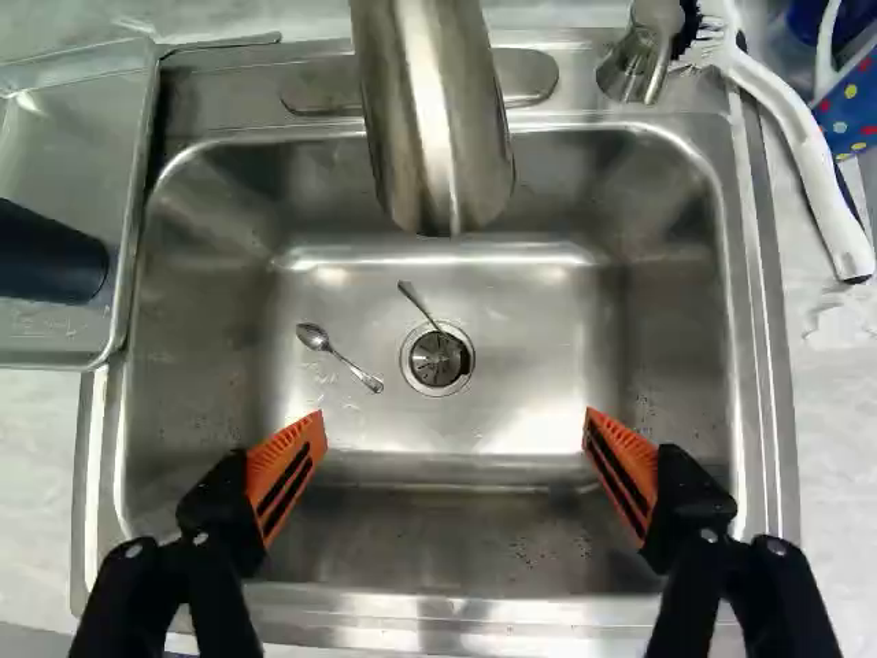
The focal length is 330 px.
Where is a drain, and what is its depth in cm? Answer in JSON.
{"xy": [436, 362], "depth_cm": 50.8}
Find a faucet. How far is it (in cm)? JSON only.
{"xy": [443, 165], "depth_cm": 10.5}
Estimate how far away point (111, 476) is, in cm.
29.3
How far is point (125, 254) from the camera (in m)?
0.278
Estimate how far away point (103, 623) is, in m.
0.080
